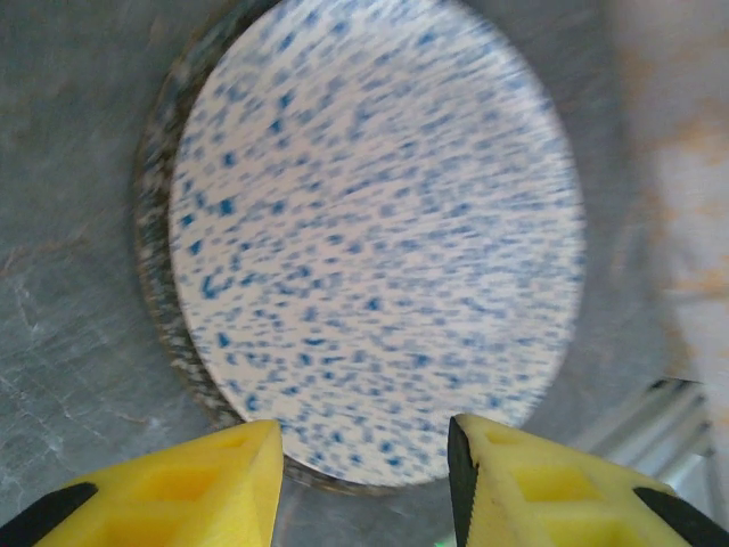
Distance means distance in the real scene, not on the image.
Now find how far the spot at (572, 366) is from the spot at (155, 529). No need to be exact.
~0.34 meters.

What's the distance to the spot at (568, 309) from the camera position? No need to be exact.
~0.29 meters.

Tell me how far into the scene the spot at (155, 529) sits, measured from the camera. No need to be exact.
~0.06 meters.

